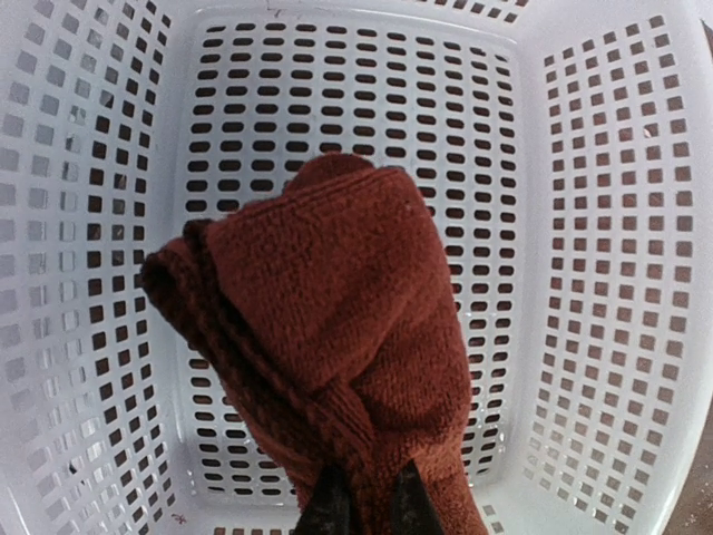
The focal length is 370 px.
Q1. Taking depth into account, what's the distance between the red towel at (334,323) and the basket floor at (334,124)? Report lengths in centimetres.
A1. 12.6 cm.

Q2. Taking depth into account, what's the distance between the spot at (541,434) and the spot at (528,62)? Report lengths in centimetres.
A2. 21.5 cm.

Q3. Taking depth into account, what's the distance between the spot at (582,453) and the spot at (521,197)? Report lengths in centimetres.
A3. 14.2 cm.

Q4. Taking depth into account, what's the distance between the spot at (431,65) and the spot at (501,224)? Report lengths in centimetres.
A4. 9.4 cm.

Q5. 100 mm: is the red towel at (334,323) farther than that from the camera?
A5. No.

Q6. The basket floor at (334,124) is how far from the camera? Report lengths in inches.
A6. 6.7 in.

